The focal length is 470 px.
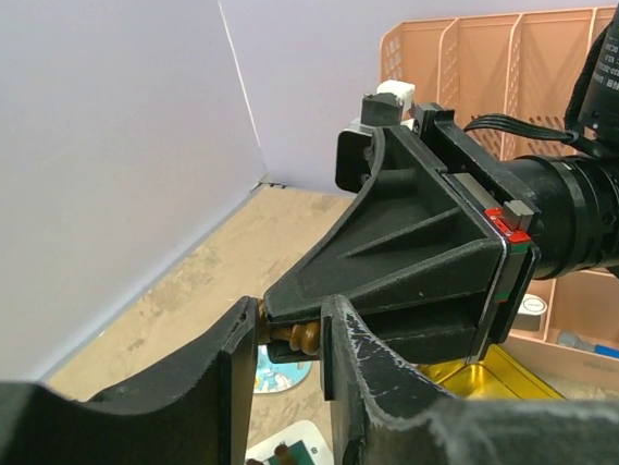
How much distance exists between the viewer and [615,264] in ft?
0.703

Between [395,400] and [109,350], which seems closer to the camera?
[395,400]

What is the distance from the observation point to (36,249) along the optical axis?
59.7cm

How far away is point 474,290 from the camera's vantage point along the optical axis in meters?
0.162

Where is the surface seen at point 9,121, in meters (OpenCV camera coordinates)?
(-0.349, -0.129, 0.547)

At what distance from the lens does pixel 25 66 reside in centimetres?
55.3

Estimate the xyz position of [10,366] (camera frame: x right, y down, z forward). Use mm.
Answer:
(-375, 168, 590)

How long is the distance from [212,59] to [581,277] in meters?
0.655

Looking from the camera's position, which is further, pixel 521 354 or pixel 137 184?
pixel 137 184

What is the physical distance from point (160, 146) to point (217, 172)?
13.5 centimetres

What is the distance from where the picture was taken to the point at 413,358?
0.577 ft

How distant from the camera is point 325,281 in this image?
0.527 ft

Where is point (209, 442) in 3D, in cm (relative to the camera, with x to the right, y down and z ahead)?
(-1.6, 3.3, 7.3)

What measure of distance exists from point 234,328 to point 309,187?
0.844 m

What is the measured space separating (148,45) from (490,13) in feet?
1.583

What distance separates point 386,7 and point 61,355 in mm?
663

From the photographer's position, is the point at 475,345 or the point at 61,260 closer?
the point at 475,345

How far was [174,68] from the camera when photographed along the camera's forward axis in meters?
0.740

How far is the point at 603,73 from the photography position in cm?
19.4

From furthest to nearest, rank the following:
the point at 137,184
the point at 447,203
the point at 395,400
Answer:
the point at 137,184 > the point at 447,203 > the point at 395,400

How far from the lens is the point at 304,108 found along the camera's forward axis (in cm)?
84.1

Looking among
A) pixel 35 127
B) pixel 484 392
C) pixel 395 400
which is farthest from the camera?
pixel 35 127

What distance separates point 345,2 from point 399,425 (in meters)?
0.742
